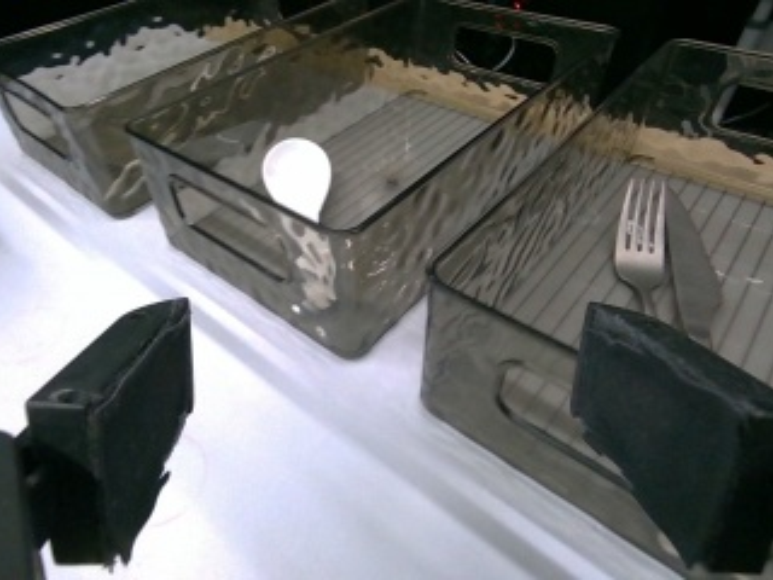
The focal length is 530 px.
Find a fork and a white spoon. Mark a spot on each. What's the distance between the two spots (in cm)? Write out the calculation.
Fork: pixel (641, 218), depth ~ 29.7 cm
White spoon: pixel (298, 163), depth ~ 33.4 cm
Difference across the image ~ 20.1 cm
Depth difference = 33.4 - 29.7 = 3.7 cm
Straight-line distance = sqrt(difference across the image**2 + depth difference**2) = sqrt(20.1**2 + 3.7**2) = 20.4 cm
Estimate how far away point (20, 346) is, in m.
0.269
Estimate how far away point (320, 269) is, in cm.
21.4
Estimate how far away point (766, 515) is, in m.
0.064
